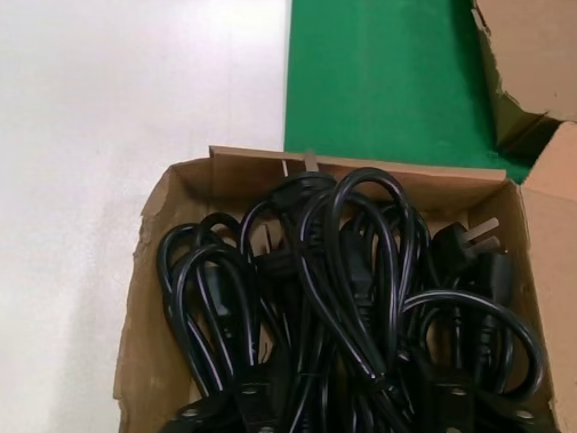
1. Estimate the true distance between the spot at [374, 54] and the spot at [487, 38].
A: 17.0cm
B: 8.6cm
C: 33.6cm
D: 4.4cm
B
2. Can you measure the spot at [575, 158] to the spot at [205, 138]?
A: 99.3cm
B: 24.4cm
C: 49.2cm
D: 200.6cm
B
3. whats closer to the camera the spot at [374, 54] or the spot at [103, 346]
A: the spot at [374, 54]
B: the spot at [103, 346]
B
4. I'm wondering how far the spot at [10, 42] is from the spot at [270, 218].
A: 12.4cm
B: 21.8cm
B
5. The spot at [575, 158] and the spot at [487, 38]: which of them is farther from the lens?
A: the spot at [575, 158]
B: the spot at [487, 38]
B
